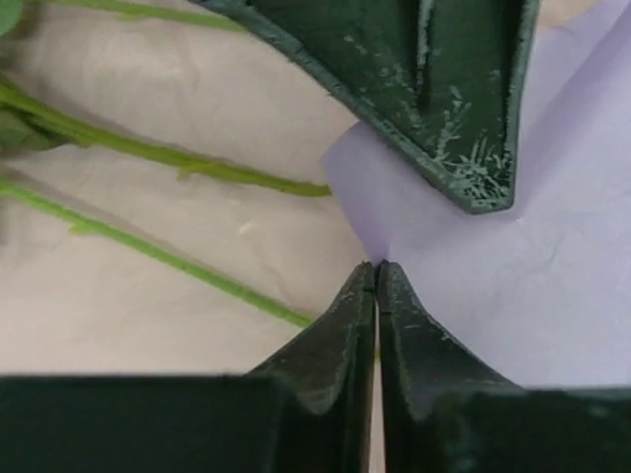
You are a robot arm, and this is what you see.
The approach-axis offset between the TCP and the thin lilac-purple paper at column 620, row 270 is 3.9 cm.
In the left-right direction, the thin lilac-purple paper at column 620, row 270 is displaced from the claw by 9.1 cm to the right.
